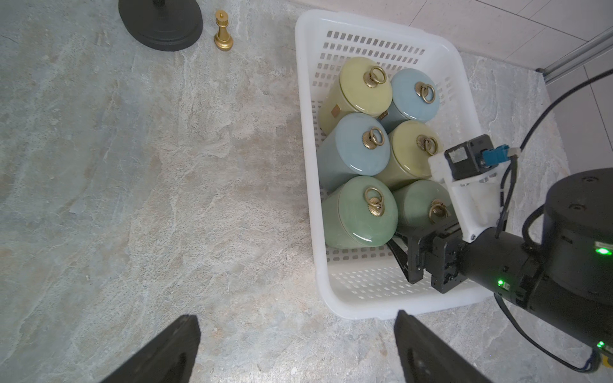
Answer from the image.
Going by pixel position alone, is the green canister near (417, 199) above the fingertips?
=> Yes.
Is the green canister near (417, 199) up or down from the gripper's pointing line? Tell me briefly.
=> The gripper should go down.
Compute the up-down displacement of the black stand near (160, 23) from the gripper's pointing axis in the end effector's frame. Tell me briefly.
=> Go 16.1 cm up.
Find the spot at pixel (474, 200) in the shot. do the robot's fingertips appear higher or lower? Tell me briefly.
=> The robot's fingertips are lower in the shot.
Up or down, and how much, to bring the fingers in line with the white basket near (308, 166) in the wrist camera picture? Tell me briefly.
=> 1.4 cm up relative to the gripper axis.
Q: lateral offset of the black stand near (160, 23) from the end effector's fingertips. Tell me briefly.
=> For the black stand near (160, 23): 19.9 cm to the left.
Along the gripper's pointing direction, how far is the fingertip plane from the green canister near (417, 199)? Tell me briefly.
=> I'd say 17.4 cm.
